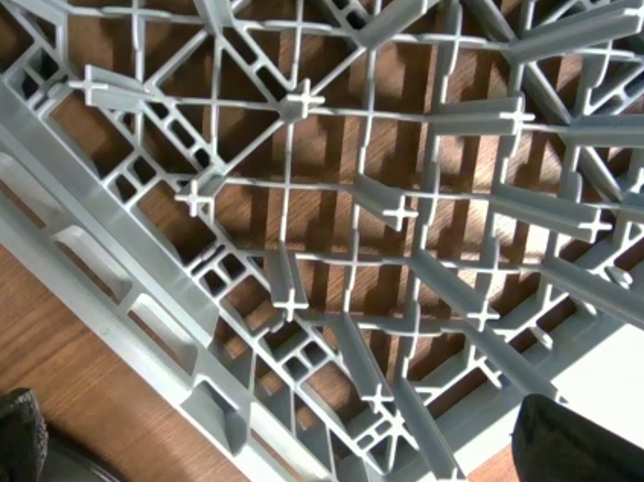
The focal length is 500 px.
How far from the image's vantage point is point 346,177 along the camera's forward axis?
0.271 metres

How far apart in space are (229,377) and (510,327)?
0.165 metres

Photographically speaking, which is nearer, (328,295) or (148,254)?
(148,254)

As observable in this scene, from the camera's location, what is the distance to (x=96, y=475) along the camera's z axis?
29.3cm

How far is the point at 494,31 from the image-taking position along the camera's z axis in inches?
10.01

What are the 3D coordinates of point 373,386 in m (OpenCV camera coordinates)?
(0.021, 0.061, 0.209)

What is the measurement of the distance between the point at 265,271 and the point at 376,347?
83mm

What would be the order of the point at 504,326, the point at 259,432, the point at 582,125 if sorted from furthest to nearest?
the point at 504,326, the point at 582,125, the point at 259,432

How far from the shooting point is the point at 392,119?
0.879 ft

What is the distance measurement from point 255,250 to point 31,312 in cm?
13.5

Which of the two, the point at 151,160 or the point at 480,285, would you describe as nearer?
the point at 151,160

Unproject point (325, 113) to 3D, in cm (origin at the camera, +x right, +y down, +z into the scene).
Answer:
(0.1, -6.4, 24.9)

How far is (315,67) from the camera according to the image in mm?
253

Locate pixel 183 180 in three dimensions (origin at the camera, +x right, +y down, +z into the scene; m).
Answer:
(-0.072, -0.031, 0.250)

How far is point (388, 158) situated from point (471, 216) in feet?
0.187

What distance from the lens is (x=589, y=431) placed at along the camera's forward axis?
80 millimetres

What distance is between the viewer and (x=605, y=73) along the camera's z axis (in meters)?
0.271

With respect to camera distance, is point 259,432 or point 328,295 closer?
point 259,432

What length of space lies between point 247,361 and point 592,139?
0.208 meters

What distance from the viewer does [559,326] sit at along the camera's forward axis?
0.999 ft

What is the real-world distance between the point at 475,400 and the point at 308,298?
12.0 cm

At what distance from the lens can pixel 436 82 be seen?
259mm

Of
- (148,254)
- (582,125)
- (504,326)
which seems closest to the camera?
(148,254)
